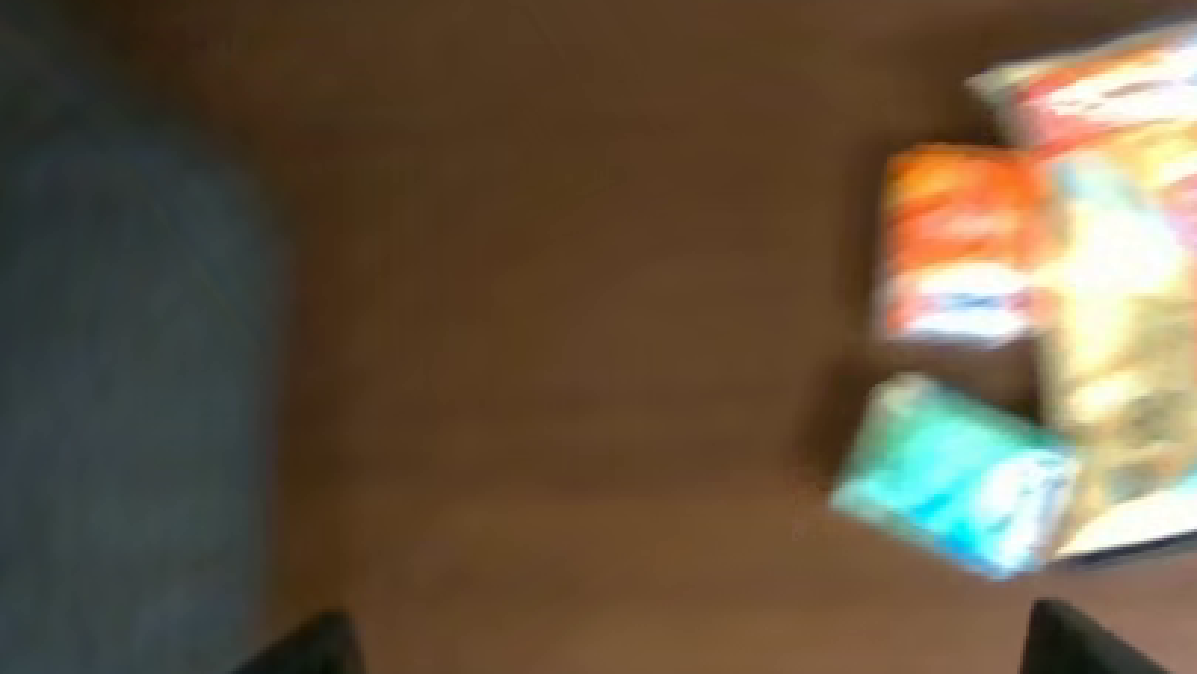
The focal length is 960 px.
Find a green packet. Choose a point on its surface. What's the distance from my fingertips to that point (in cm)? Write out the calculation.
Where the fingertips would meet: pixel (692, 658), depth ≈ 9.5 cm
Green packet: pixel (956, 480), depth ≈ 37.0 cm
Ahead = object depth - fingertip depth = 37.0 - 9.5 = 27.5 cm
Right of the fingertips ≈ 9.9 cm
Down from the fingertips ≈ 2.8 cm
Straight-line distance = sqrt(ahead^2 + right^2 + down^2) = sqrt(27.5^2 + 9.9^2 + 2.8^2) = 29.4 cm
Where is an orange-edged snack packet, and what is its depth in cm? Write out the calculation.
Location: (964, 187)
Edges: (953, 342), (966, 148)
Apparent size = sqrt((966 - 953)^2 + (342 - 148)^2) = 194 px
Real size ≈ 8.0 cm
Depth = focal length * real size / apparent size = 960 * 8.0 / 194 = 39.6 cm
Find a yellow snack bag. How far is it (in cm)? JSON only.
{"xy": [1192, 122], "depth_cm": 35.6}
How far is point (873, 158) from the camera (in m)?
0.423
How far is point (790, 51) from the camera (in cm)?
43.6
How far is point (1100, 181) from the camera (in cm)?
36.4
